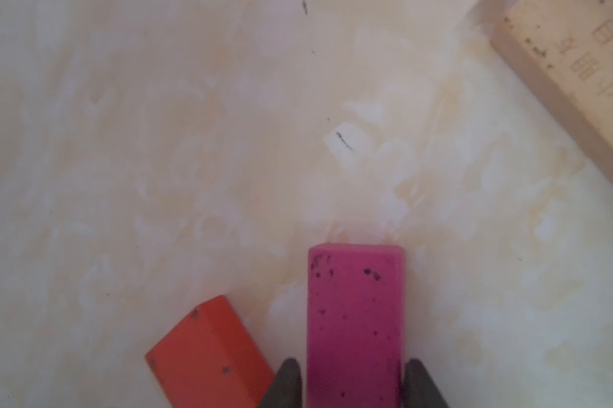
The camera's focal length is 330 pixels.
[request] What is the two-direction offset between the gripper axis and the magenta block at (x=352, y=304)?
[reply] Right 0.0cm, up 1.5cm
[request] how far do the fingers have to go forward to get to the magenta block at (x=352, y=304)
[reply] 1.0cm
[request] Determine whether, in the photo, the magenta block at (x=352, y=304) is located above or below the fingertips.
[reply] Above
